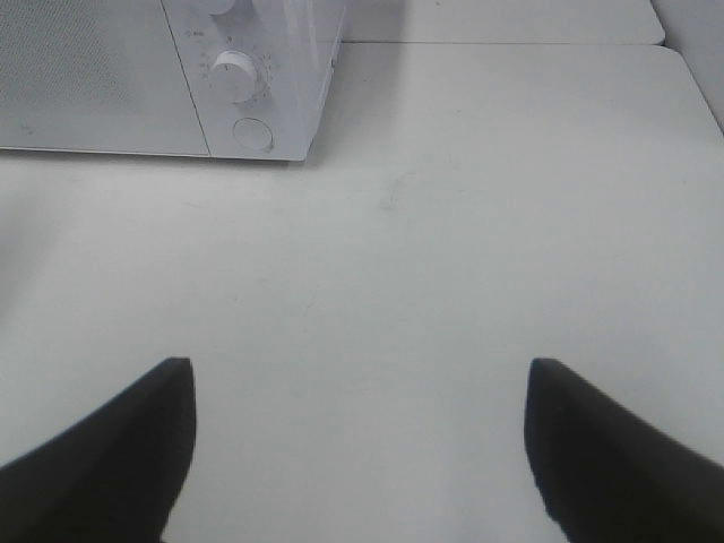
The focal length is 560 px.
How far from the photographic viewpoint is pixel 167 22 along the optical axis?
0.439 meters

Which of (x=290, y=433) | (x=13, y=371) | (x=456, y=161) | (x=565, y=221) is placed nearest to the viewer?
(x=290, y=433)

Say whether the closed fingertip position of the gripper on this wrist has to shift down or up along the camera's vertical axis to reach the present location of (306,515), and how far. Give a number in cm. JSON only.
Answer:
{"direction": "down", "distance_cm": 12.5}

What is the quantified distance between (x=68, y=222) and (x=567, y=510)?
51.3cm

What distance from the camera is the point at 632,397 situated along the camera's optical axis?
0.376m

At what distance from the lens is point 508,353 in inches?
15.80

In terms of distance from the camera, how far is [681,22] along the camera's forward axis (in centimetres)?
66.8

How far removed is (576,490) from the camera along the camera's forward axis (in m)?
0.099

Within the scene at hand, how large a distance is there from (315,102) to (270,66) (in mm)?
89

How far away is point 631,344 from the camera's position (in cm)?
40.3

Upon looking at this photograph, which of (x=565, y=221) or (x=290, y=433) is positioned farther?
(x=565, y=221)

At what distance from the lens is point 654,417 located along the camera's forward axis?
14.40 inches

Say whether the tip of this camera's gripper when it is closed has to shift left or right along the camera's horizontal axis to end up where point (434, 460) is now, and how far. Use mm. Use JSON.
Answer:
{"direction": "right", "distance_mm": 45}

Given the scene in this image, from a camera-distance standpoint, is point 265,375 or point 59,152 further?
point 59,152

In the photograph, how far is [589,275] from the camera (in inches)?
17.58

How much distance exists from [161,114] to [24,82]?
117 mm

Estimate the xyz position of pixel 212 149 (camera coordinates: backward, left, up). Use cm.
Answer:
(-53.2, 14.1, 9.4)

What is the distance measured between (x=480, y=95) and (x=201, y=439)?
45.2cm

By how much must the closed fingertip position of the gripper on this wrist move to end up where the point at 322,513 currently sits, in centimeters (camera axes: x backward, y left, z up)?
(-21.4, 2.3, -12.4)

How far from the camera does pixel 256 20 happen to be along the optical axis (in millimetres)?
429

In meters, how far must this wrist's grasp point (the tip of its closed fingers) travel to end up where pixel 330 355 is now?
0.290

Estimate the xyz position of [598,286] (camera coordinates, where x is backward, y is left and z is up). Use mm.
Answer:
(-439, -183, -29)

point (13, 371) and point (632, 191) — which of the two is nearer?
point (13, 371)

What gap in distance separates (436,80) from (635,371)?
0.391 m

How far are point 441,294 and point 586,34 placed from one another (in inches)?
17.73

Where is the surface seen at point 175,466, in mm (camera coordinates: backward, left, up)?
(-107, 35, -41)

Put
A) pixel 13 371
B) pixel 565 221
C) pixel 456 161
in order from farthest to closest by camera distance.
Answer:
pixel 456 161
pixel 565 221
pixel 13 371
